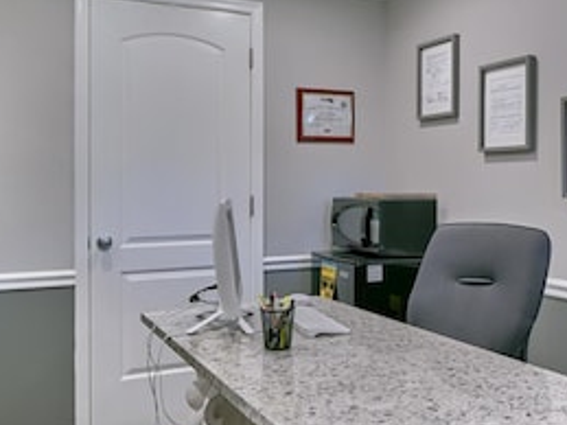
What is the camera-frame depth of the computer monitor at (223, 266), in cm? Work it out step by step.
Opposite edges: (224, 199), (222, 324)
Real size across the line of sight ≈ 34.8 cm
Apparent size = sqrt((224 - 222)^2 + (324 - 199)^2) = 125 px
Focal length ≈ 640 px
Distance = focal length * real size / apparent size = 640 * 34.8 / 125 = 178.2 cm
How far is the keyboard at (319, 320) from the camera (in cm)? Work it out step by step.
Opposite edges: (295, 327), (349, 328)
Real size across the line of sight ≈ 15.3 cm
Apparent size = sqrt((349 - 295)^2 + (328 - 327)^2) = 54 px
Distance = focal length * real size / apparent size = 640 * 15.3 / 54 = 181.3 cm
